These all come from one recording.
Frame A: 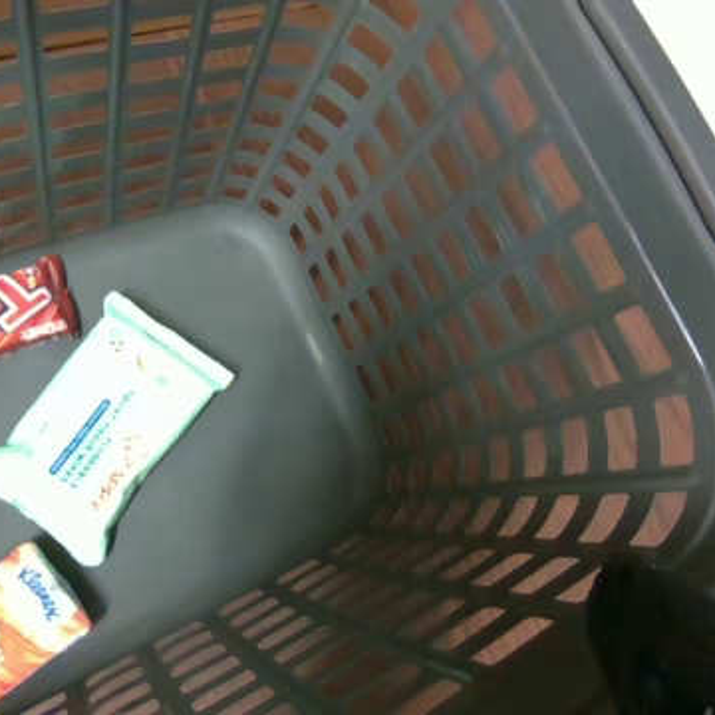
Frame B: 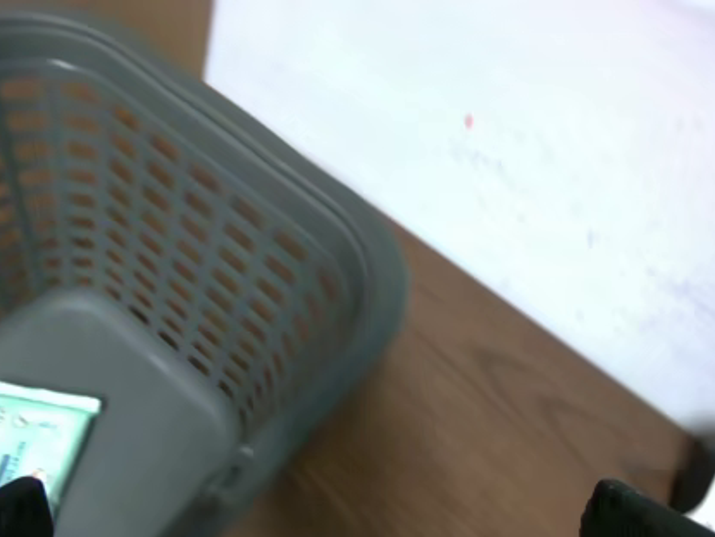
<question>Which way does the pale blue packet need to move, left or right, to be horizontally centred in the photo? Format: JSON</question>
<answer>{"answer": "right"}</answer>
